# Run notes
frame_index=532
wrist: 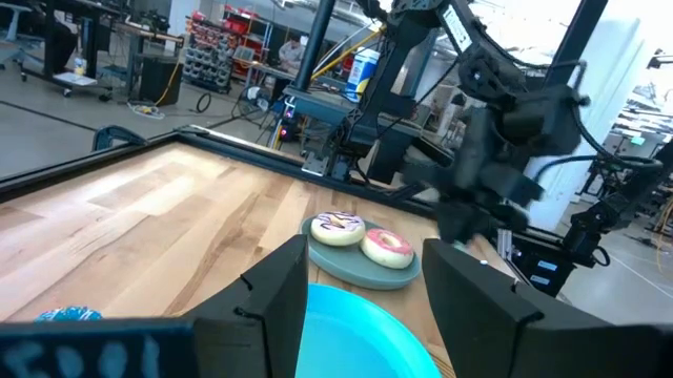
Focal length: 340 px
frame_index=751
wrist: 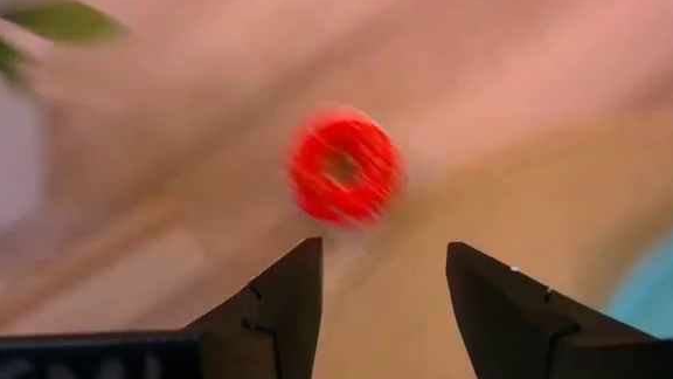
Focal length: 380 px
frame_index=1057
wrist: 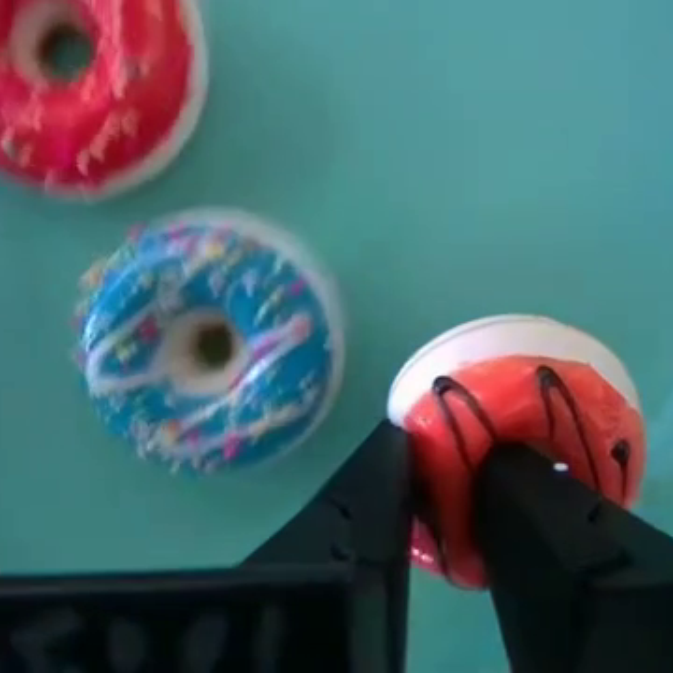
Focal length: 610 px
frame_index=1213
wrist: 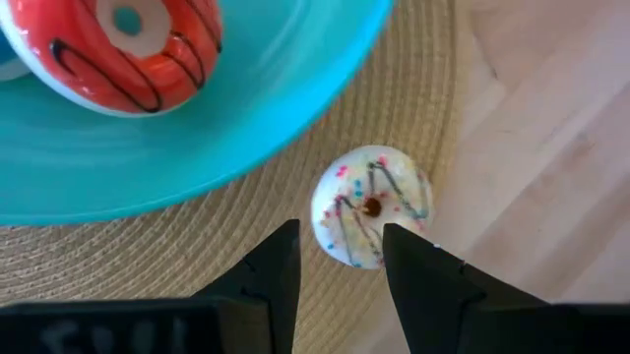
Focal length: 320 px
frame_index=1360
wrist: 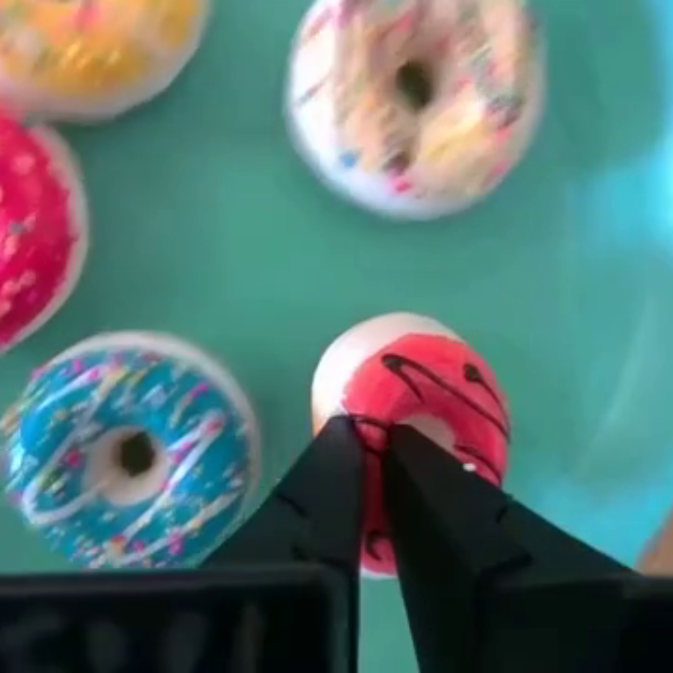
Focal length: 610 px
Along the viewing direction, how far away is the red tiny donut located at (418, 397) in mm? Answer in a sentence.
The red tiny donut located at (418, 397) lies at roughly 108 millimetres from the camera.
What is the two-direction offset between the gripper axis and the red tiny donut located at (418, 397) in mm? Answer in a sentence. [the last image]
The horizontal and vertical correction to target the red tiny donut located at (418, 397) is 6 millimetres right and 10 millimetres up.
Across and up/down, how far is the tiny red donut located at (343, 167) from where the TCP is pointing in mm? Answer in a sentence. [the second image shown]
Getting the TCP in line with the tiny red donut located at (343, 167) takes 17 millimetres left and 4 millimetres up.
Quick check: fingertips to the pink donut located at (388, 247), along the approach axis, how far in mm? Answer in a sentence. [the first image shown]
The along-axis distance from the fingertips to the pink donut located at (388, 247) works out to 333 millimetres.
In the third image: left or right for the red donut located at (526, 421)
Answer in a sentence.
To reach the red donut located at (526, 421), the hand has to go right.
